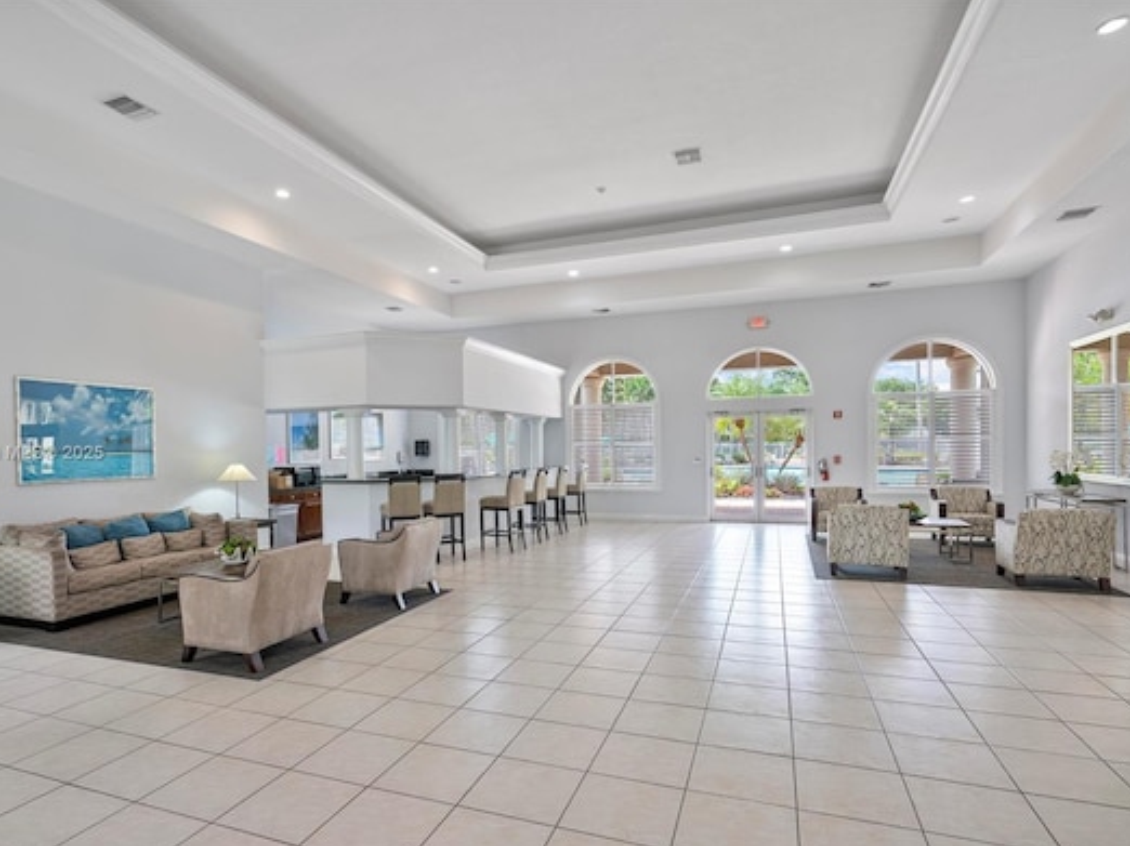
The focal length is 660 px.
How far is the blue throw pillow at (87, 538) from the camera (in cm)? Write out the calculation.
Edges: (65, 538), (103, 530)
Physical size ≈ 35.2 cm
Size in pixels = √((103 − 65)² + (538 − 530)²) = 39 px
Depth = focal length × physical size / size in pixels = 660 × 35.2 / 39 = 595.7 cm
